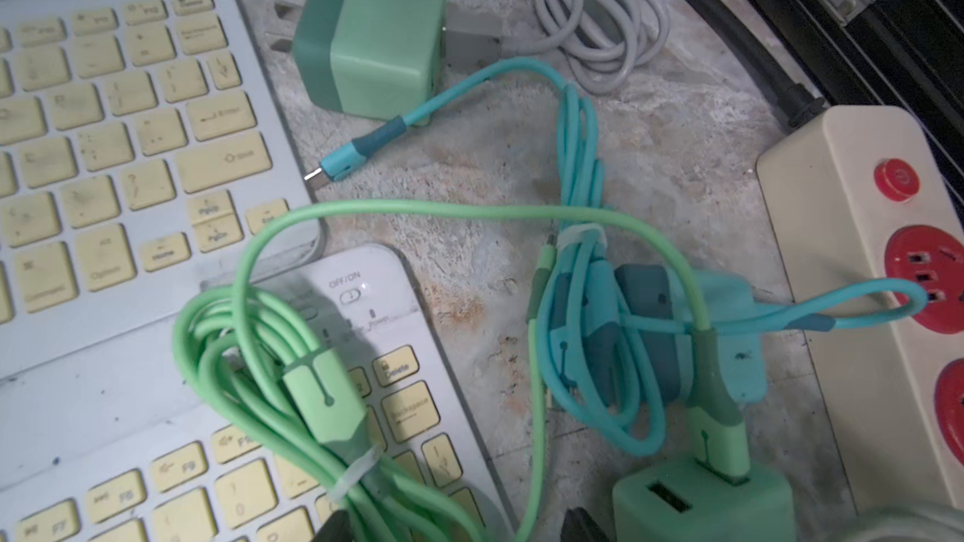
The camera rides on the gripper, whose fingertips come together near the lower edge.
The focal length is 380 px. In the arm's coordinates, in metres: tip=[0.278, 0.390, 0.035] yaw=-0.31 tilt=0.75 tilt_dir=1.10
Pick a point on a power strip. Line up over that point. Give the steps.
Power strip: at (855, 195)
Spot straight below the gripper: (447, 521)
Error right in the picture: about 0.144 m
Error up in the picture: about 0.100 m
Picture right, in the arm's axes = (cos(yaw), sin(yaw)) = (cos(-0.31), sin(-0.31)) = (0.952, -0.305)
Picture up, in the arm's axes = (-sin(yaw), cos(yaw)) = (0.305, 0.952)
Move = error right * picture right + error up * picture up = 0.144 * (0.952, -0.305) + 0.100 * (0.305, 0.952) = (0.168, 0.051) m
Target = tip + move = (0.278, 0.390) + (0.168, 0.051) = (0.446, 0.441) m
Length of the move = sqrt(0.168^2 + 0.051^2) = 0.176 m
Lined up before the move (within 0.02 m)? 0.176 >= 0.02, so no
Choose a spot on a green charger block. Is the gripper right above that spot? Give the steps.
Green charger block: at (369, 29)
Spot straight below the gripper: (447, 521)
Error right in the picture: about -0.030 m
Error up in the picture: about 0.142 m
Picture right, in the arm's axes = (cos(yaw), sin(yaw)) = (cos(-0.31), sin(-0.31)) = (0.952, -0.305)
Picture up, in the arm's axes = (-sin(yaw), cos(yaw)) = (0.305, 0.952)
Move = error right * picture right + error up * picture up = -0.030 * (0.952, -0.305) + 0.142 * (0.305, 0.952) = (0.015, 0.144) m
Target = tip + move = (0.278, 0.390) + (0.015, 0.144) = (0.293, 0.534) m
Length of the move = sqrt(0.015^2 + 0.144^2) = 0.145 m
Lined up (within 0.02 m)? 0.145 >= 0.02, so no
